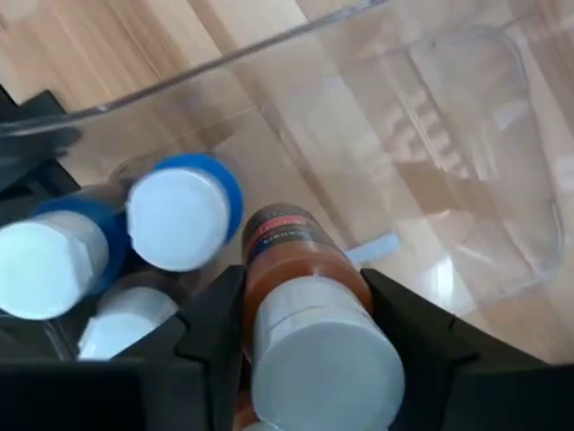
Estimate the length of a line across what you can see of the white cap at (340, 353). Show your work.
Actual size ≈ 2.4 cm
Edges: (255, 351), (397, 356)
Size in pixels = √((397 − 255)² + (356 − 351)²) = 142 px
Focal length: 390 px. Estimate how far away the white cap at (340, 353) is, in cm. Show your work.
Depth = focal length × actual size ÷ size in pixels = 390 × 2.4 ÷ 142 = 6.6 cm
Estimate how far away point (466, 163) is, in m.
0.206
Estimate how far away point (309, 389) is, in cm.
6.4
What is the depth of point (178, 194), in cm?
9.9
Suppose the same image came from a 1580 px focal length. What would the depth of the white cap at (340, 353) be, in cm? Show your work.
Depth = focal length × actual size ÷ size in pixels = 1580 × 2.4 ÷ 142 = 26.7 cm
